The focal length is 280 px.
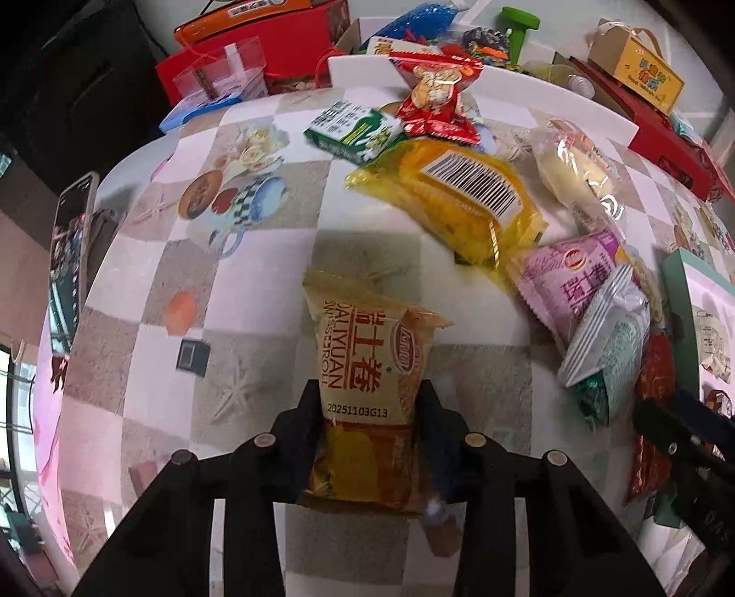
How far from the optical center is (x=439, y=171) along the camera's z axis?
121 mm

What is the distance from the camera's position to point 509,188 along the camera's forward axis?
0.366ft

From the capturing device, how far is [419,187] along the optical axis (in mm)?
126

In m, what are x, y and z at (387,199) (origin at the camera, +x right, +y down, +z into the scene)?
(0.013, -0.073, 0.168)

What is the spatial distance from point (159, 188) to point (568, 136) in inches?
12.71

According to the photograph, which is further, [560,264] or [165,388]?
[165,388]

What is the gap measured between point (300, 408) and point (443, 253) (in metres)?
0.114

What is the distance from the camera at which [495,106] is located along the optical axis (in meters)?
0.197

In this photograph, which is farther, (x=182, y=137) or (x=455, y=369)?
(x=182, y=137)

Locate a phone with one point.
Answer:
(69, 257)

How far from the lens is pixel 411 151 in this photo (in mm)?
132

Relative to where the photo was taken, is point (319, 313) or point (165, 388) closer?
point (319, 313)

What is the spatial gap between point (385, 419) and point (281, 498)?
43mm

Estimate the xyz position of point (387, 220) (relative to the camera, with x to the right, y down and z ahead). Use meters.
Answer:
(0.013, -0.058, 0.165)

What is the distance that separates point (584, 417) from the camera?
0.386ft

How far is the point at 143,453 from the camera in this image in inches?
4.81

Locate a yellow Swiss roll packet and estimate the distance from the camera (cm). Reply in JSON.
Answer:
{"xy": [368, 349], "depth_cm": 9.7}

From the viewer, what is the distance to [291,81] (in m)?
0.318

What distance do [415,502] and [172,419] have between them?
0.461ft
